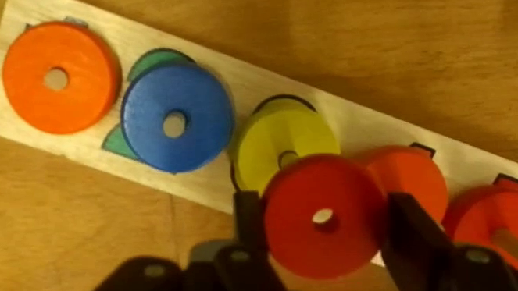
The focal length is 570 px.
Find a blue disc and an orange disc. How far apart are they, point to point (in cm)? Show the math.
Blue disc: at (176, 91), depth ≈ 18.9 cm
Orange disc: at (58, 48), depth ≈ 18.6 cm
Gap across the image ≈ 4.0 cm
Depth gap = 18.9 - 18.6 = 0.3 cm
Total distance = √(gap across the image² + depth gap²) = √(4.0² + 0.3²) = 4.0 cm
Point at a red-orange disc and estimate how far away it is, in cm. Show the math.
Position in the image: (325, 211)
Opposite edges: (324, 154), (324, 278)
Size in pixels = 278 - 154 = 124 px
Actual size ≈ 3.5 cm
Distance = focal length × actual size / size in pixels = 570 × 3.5 / 124 = 16.1 cm
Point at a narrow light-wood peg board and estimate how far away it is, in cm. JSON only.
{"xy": [366, 129], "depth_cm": 20.5}
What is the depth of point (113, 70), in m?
0.190
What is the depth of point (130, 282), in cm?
11.4
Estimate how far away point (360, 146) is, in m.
0.206
